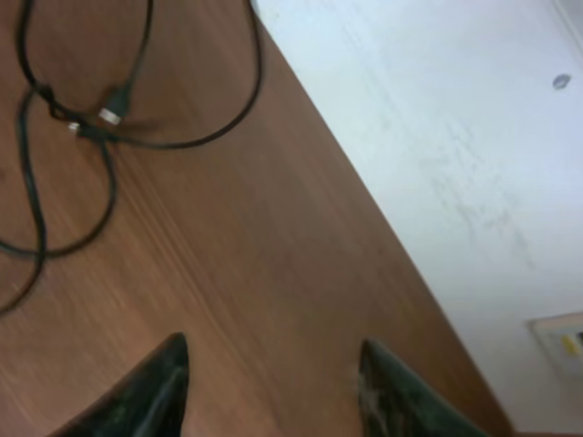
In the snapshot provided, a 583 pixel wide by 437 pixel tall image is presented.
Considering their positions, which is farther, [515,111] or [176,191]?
[515,111]

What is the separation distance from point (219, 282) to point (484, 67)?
46.8cm

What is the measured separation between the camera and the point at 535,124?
1.824 feet

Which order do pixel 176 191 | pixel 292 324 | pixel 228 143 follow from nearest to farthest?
pixel 176 191 → pixel 292 324 → pixel 228 143

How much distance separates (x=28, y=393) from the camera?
31.2 centimetres

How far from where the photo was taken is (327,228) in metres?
0.634

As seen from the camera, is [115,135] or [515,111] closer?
[115,135]

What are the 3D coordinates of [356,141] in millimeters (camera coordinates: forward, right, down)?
(716, 117, -139)

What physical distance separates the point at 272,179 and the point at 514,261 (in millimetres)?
418

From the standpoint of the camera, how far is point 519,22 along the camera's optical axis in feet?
1.696

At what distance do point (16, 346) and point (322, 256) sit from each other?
1.309ft

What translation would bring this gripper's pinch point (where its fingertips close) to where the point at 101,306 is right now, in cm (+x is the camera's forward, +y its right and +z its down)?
(27.7, -17.9, 5.0)

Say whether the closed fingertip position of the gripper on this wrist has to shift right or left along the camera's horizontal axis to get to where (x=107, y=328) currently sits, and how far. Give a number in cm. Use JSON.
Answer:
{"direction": "left", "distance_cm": 17.2}

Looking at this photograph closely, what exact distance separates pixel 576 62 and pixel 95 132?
0.591 meters

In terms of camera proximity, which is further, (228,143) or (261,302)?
(228,143)

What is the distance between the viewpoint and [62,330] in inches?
13.52

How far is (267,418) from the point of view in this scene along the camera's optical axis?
0.448 m

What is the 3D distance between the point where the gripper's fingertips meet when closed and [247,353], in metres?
0.388

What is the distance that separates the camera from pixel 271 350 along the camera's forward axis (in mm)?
483

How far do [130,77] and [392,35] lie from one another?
1.280 feet

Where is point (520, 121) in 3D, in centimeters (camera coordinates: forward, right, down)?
(56.5, 32.3, -13.7)

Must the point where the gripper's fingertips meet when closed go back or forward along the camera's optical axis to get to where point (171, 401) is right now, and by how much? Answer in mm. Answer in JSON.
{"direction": "back", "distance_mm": 17}

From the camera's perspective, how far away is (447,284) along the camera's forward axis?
74.1cm

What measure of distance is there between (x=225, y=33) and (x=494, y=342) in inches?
28.66

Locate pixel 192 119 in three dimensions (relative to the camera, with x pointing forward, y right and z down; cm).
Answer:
(52.8, -13.4, -13.4)

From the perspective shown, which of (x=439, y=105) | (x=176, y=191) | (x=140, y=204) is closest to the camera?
(x=140, y=204)

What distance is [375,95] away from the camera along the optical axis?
66.0 centimetres
